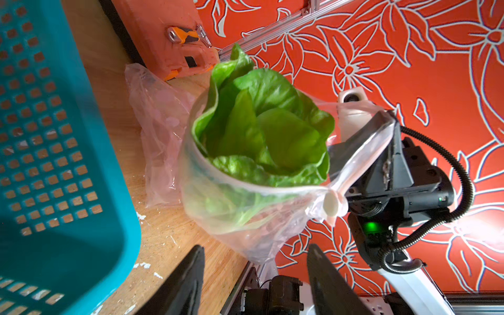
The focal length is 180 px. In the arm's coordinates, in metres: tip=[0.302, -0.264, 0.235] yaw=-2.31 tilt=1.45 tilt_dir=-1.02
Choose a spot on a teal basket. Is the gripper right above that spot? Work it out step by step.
Teal basket: pixel (71, 226)
Going straight down, the gripper lands at: (111, 275)
Error right in the picture: about -0.024 m
Error up in the picture: about 0.031 m
Picture right, in the arm's axes = (cos(yaw), sin(yaw)) = (cos(-2.31), sin(-2.31)) = (-0.674, -0.739)
Picture up, in the arm's axes = (-sin(yaw), cos(yaw)) = (0.739, -0.674)
Move = error right * picture right + error up * picture up = -0.024 * (-0.674, -0.739) + 0.031 * (0.739, -0.674) = (0.039, -0.003) m
Target = tip + move = (0.302, -0.264) + (0.039, -0.003) = (0.341, -0.267) m
Length of the move = sqrt(0.039^2 + (-0.003)^2) = 0.039 m
Lined up (within 0.02 m)? 0.039 >= 0.02, so no
